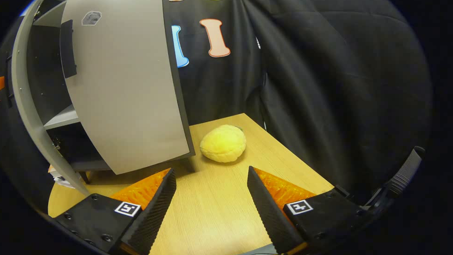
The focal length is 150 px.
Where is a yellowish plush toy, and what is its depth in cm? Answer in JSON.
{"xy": [223, 145], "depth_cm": 50.2}
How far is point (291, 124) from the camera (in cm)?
78.6
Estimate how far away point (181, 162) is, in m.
0.587
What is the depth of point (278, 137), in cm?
87.1
